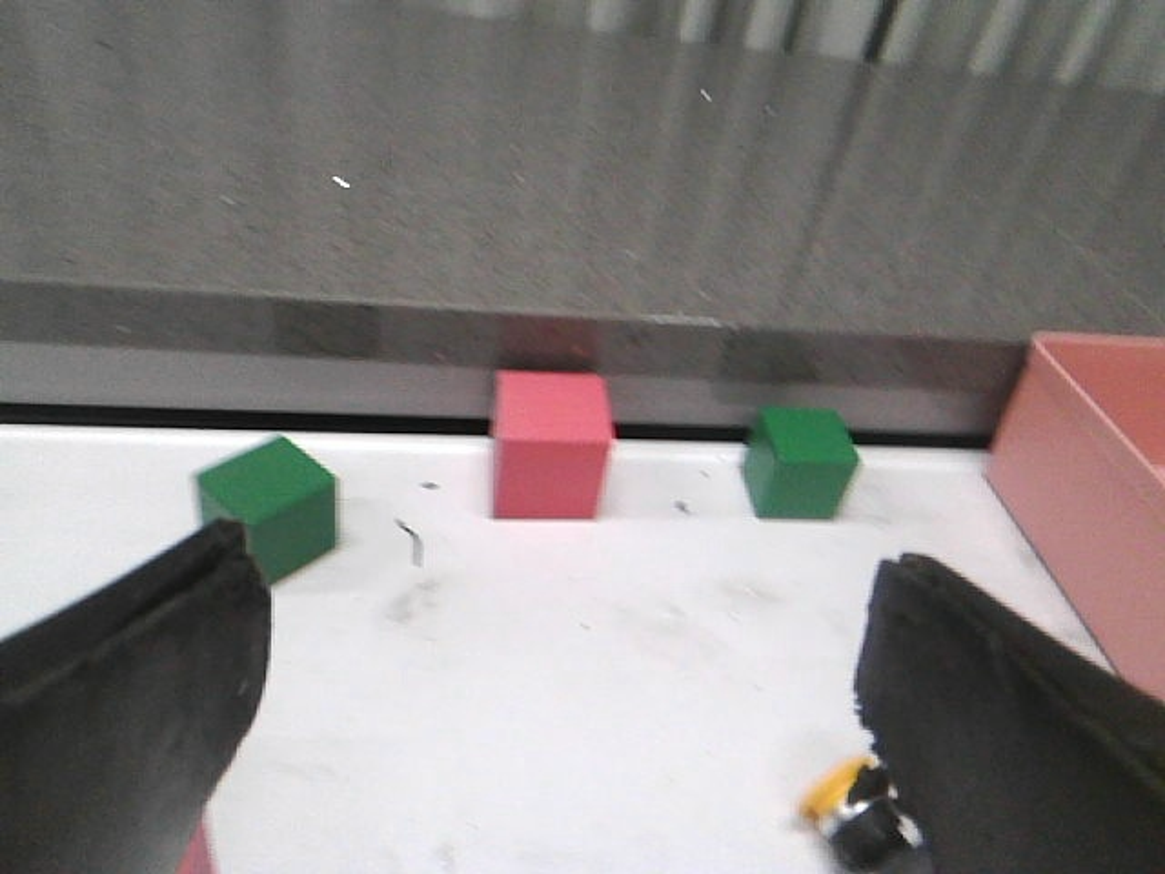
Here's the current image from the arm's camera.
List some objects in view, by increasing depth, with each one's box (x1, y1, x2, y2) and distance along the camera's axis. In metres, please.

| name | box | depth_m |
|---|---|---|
| yellow and black object | [799, 756, 919, 870] | 0.351 |
| green block | [197, 437, 337, 583] | 0.414 |
| red block | [491, 371, 613, 519] | 0.462 |
| pink box | [987, 333, 1165, 699] | 0.487 |
| green block | [743, 406, 859, 519] | 0.493 |

